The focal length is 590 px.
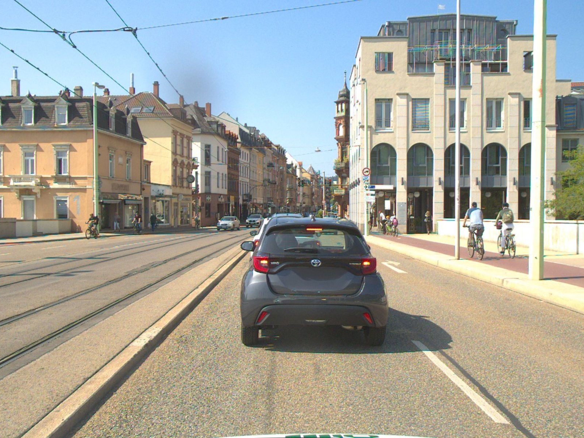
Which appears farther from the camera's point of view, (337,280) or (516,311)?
(516,311)

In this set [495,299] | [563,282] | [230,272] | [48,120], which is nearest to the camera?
[495,299]

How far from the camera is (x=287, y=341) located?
6.54 m

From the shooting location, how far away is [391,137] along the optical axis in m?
45.6

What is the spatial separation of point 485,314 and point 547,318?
3.05 feet

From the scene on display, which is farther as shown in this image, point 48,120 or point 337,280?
point 48,120

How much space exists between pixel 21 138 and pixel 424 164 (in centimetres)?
3262

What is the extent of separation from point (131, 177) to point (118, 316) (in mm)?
49233

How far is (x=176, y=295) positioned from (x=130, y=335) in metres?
3.50

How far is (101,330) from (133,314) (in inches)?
48.0

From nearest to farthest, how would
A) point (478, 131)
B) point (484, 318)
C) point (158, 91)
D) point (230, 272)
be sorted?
point (484, 318), point (230, 272), point (478, 131), point (158, 91)

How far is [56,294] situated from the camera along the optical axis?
11.1 metres

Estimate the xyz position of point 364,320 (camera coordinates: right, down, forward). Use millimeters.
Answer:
(815, 1090, 6613)

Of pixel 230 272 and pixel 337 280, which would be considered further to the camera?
pixel 230 272

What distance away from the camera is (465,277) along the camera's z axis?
15188 mm

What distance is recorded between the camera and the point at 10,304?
31.8ft

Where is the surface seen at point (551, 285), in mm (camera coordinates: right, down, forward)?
(5181, 1263, 11685)

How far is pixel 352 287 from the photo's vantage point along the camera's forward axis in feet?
22.0

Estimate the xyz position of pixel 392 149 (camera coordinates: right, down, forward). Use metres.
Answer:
(7.90, -5.20, 45.96)

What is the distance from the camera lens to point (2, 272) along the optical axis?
15.4 m

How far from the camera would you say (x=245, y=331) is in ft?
22.1

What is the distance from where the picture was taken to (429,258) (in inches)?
806

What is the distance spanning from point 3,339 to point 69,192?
4381 centimetres
